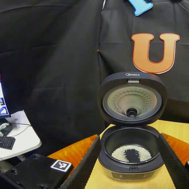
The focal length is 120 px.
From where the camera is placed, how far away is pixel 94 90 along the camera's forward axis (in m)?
0.934

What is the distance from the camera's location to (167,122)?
0.604 m

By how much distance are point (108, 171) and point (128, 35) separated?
86.7 centimetres

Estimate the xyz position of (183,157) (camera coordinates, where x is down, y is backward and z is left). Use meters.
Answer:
(0.068, -0.066, -0.073)

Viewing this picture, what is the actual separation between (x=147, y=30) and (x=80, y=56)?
0.517 meters

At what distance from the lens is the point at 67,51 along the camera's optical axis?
77.4 centimetres

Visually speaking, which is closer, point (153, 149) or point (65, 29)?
point (153, 149)

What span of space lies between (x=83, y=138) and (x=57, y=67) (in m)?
0.727

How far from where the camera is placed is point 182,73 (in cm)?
48.5

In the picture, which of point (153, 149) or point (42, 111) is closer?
point (153, 149)

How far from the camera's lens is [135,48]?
0.673 meters

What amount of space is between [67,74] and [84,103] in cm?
29.4

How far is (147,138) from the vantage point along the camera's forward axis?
38.0 centimetres

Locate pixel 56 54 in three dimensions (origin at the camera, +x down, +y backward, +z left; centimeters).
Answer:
(-31.1, -75.2, 29.5)

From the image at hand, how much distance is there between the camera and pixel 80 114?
0.948m

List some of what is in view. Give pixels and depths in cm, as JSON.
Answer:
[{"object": "open rice cooker", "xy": [131, 138], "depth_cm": 42.7}]

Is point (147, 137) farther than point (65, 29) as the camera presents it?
No

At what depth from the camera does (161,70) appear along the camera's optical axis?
57.5cm
